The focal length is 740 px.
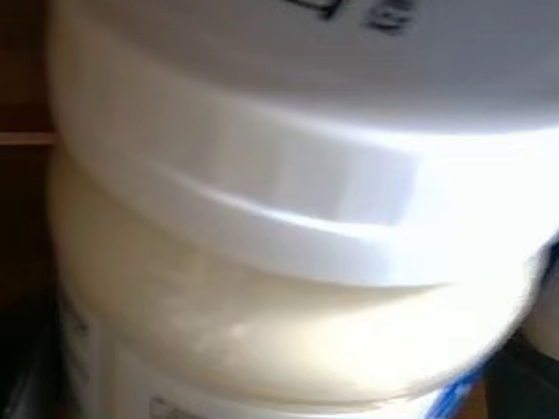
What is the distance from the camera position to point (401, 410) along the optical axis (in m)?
0.080

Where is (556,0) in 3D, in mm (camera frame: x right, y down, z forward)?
(28, -21, 78)

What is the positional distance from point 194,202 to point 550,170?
0.099 ft

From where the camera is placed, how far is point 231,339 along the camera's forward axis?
7.0cm

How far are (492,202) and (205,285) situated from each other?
0.027m

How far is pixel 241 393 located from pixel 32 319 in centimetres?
3.1

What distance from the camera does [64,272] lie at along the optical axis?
81 mm

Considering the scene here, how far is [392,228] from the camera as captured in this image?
0.061 metres

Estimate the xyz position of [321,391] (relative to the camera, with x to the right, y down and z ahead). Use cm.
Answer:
(0.4, 1.8, 7.3)

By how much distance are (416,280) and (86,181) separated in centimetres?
3.3

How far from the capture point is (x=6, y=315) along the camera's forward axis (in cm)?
8.9

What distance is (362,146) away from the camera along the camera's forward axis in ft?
0.188

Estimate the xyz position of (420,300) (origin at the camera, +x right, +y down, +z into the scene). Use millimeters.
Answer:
(14, 9, 72)

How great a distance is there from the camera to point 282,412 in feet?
0.248

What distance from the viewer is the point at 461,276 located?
0.069 meters

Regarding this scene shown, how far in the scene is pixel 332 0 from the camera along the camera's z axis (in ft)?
0.230
